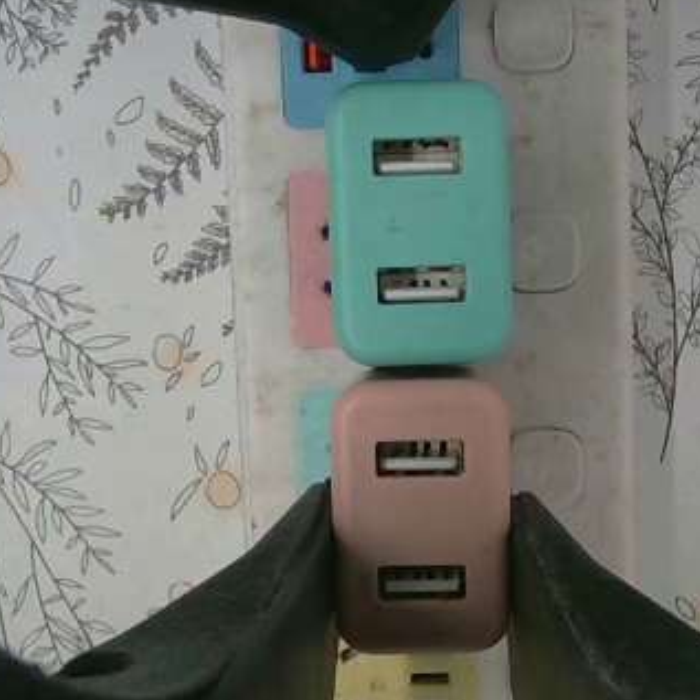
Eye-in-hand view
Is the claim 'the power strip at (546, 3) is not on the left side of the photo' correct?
yes
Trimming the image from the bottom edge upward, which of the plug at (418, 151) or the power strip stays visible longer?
the power strip
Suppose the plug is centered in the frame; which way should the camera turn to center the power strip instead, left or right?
right
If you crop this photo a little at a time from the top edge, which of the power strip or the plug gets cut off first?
the power strip
